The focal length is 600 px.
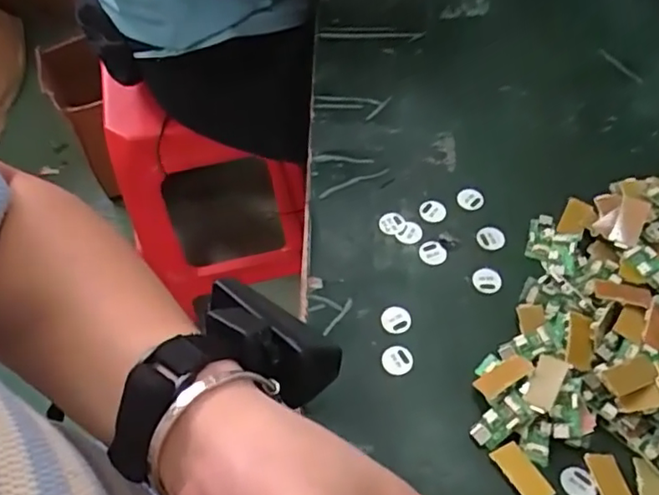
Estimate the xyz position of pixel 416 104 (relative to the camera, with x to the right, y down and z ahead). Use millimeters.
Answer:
(69, -112, 473)

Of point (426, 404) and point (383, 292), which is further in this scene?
point (383, 292)

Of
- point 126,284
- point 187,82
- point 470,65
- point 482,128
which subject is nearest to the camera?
point 126,284

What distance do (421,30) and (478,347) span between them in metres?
0.318

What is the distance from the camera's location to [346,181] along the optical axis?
0.423 m

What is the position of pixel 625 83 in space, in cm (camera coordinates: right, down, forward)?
(23.4, -13.0, 47.6)

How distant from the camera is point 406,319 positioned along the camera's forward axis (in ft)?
1.165

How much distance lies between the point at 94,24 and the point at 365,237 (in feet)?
1.925

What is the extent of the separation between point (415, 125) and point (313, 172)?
92 millimetres

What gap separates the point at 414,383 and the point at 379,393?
0.068 feet

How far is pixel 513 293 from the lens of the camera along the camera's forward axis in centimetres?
36.4

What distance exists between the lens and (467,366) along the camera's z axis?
33.5 cm

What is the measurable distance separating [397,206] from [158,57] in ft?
1.641

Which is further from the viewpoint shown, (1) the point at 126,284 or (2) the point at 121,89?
(2) the point at 121,89

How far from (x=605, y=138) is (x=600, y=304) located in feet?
0.529

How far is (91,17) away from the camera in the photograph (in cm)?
79.6

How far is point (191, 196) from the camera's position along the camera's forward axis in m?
1.407

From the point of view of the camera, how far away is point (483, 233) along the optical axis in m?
0.391

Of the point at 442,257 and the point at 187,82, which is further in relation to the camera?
the point at 187,82

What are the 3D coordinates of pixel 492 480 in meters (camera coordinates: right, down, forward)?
(0.080, 0.115, 0.298)

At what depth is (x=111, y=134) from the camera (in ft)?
2.937

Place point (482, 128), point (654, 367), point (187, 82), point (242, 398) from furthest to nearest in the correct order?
point (187, 82)
point (482, 128)
point (654, 367)
point (242, 398)

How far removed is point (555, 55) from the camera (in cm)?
49.4
